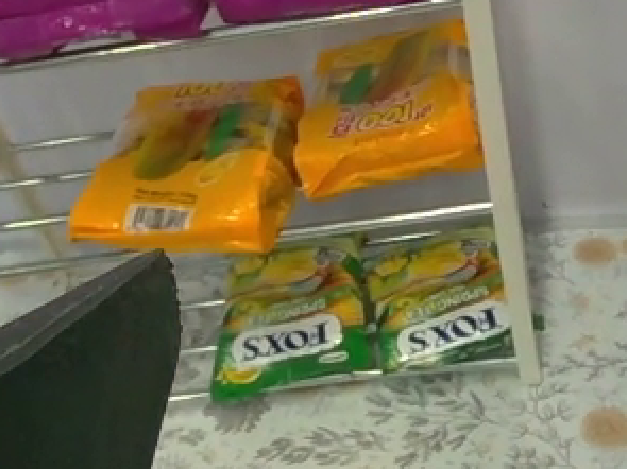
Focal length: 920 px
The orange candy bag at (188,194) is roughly 13.3 centimetres across.
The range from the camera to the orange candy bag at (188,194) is 62.1 centimetres.
